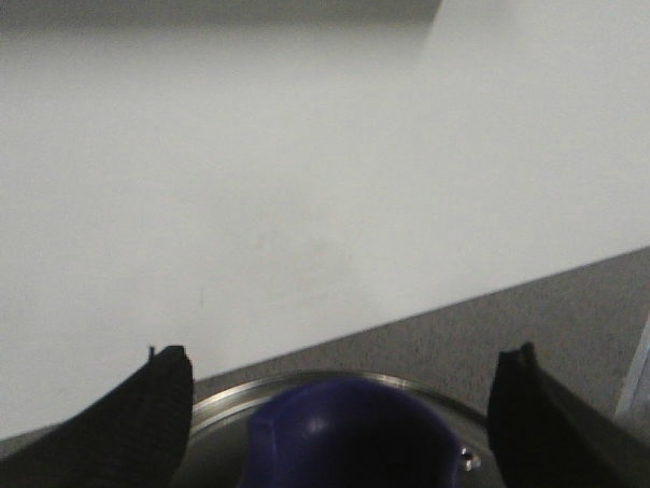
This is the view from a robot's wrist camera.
Where's the rounded violet-blue plastic knob relative to you, gripper frame, all three ways? A rough figure will do.
The rounded violet-blue plastic knob is 0cm to the left, 3cm down and 2cm forward.

